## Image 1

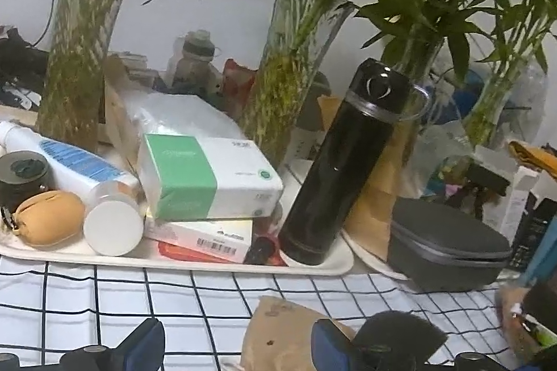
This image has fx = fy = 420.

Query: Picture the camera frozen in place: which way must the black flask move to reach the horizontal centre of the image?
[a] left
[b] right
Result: a
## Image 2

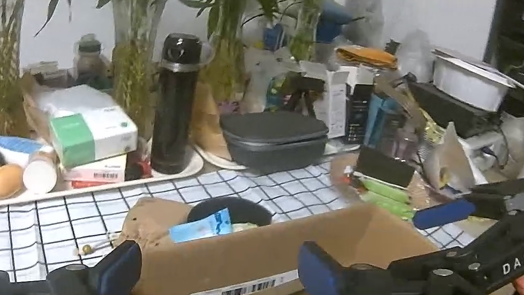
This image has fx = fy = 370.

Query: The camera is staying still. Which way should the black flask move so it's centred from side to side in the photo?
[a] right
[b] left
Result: a
